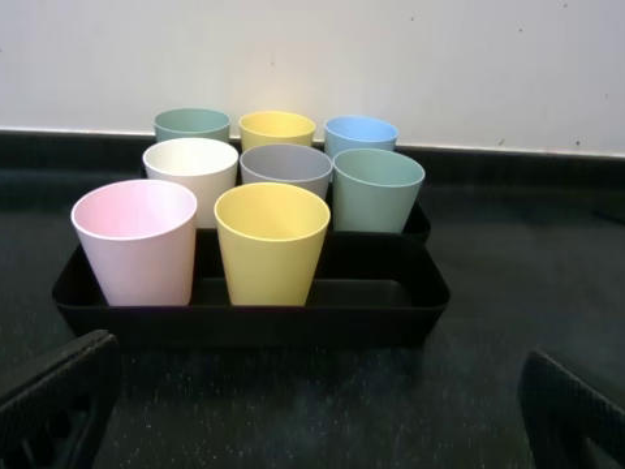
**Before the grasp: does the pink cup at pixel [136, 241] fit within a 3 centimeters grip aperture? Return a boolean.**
false

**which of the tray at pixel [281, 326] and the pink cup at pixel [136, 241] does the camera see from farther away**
The tray, I'd say.

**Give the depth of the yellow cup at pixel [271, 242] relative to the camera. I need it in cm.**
It's roughly 24.1 centimeters from the lens.

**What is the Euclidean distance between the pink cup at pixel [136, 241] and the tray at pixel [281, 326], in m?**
It comes to 0.105 meters.

